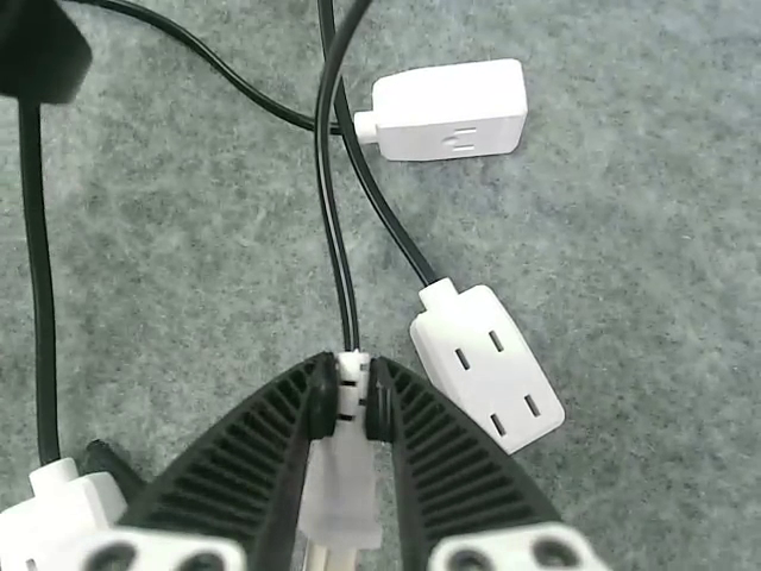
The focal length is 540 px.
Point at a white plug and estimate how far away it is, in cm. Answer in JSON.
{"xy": [477, 357], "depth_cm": 16.7}
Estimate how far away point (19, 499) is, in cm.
16.5
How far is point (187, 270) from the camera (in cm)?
18.6
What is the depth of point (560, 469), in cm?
17.5
